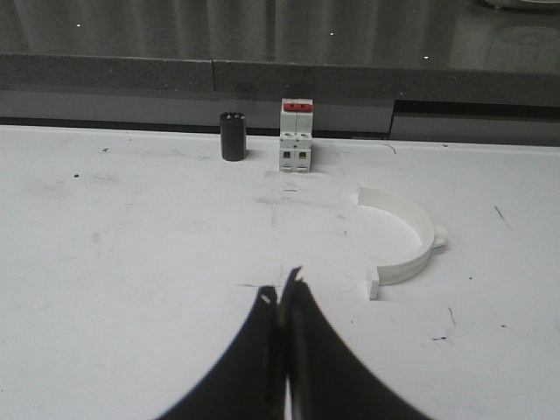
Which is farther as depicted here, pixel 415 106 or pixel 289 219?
pixel 415 106

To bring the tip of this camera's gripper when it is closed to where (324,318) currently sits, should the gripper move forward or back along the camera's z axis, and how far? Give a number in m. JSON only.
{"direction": "back", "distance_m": 0.025}

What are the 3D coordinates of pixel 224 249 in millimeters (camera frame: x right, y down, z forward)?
(-46, 44, 378)

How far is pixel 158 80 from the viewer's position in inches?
21.07

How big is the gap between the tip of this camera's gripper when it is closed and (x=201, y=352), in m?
0.193

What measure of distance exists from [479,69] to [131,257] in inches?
17.15

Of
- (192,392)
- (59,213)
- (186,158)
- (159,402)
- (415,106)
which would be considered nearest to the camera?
(192,392)

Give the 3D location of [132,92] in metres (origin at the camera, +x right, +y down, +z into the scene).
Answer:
(-0.184, -0.137, 0.553)

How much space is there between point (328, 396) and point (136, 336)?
0.861 feet

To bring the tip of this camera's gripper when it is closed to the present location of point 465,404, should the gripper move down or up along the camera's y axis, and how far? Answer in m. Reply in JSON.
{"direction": "down", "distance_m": 0.091}

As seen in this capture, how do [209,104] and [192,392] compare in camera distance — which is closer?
[192,392]

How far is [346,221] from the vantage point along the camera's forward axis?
41.8cm

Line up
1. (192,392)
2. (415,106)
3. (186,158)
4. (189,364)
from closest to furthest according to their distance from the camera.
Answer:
(192,392) → (189,364) → (186,158) → (415,106)

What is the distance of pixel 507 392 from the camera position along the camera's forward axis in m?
0.269

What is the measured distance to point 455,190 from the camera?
470 millimetres

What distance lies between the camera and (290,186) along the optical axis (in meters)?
0.469

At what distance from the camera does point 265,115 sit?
22.33 inches

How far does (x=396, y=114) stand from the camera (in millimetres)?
558

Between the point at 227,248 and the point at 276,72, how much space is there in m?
0.247

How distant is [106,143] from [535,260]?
1.596 feet

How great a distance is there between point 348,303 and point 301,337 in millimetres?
253

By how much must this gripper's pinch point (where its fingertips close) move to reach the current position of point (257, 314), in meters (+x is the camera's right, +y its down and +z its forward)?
(-0.007, -0.007, -0.021)

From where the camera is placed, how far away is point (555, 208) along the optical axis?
0.444 metres

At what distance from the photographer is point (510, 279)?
35.4 centimetres

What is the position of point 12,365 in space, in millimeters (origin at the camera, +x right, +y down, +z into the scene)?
(-168, 105, 276)

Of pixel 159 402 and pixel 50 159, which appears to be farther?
pixel 50 159
